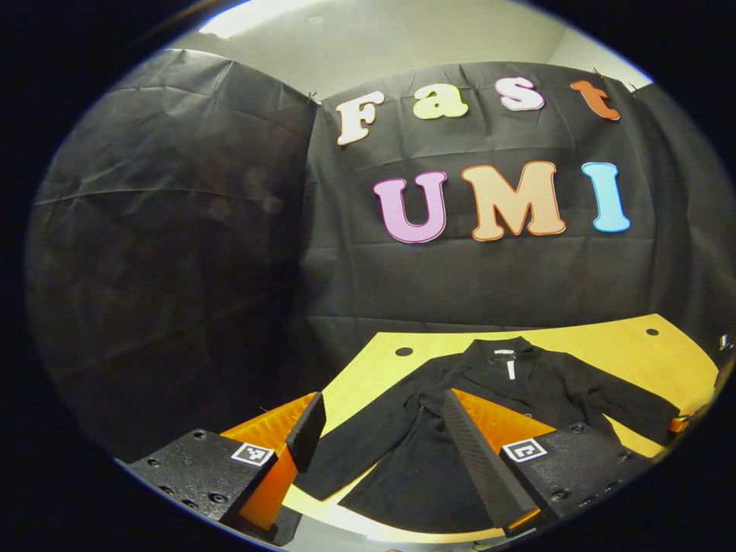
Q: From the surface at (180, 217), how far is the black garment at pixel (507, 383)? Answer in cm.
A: Looks like 90.3 centimeters.
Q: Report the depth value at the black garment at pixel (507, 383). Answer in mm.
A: Around 405 millimeters.
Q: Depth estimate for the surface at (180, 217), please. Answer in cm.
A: 48.0 centimeters or so.
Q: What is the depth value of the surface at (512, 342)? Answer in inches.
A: Close to 21.2 inches.
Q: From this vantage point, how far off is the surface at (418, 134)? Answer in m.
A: Roughly 0.808 meters.
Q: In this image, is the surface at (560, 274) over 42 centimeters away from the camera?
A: Yes.
